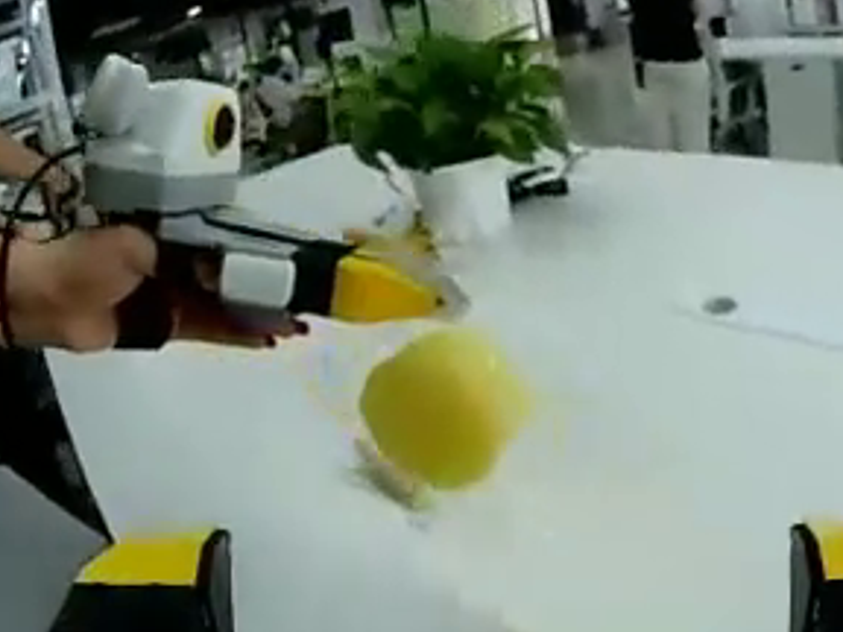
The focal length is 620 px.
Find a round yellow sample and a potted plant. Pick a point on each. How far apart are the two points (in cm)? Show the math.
Round yellow sample: at (440, 408), depth ≈ 28.0 cm
Potted plant: at (449, 130), depth ≈ 85.0 cm
Difference in the image plane ≈ 26.1 cm
Depth difference = 85.0 − 28.0 = 57.0 cm
Straight-line distance = √(difference in the image plane² + depth difference²) = √(26.1² + 57.0²) = 62.7 cm
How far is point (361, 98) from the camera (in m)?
0.891
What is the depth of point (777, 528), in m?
0.361
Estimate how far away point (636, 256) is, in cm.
81.9
